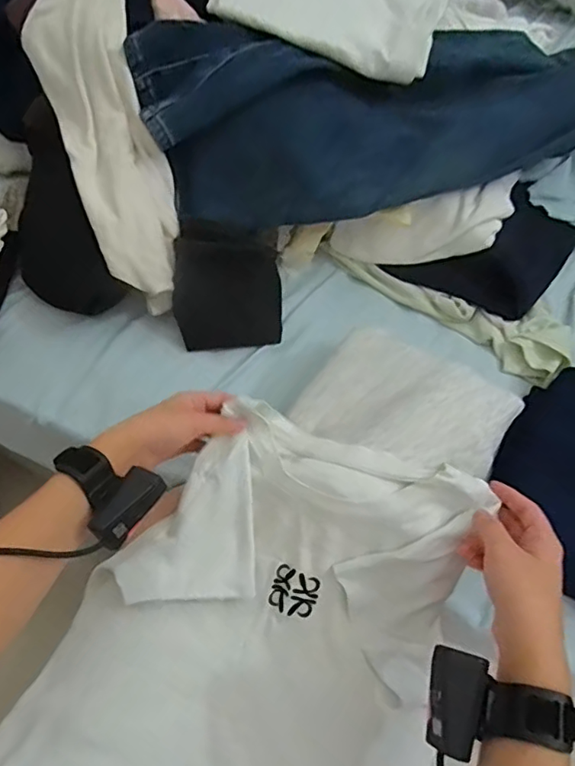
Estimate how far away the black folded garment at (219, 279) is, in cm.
66.9
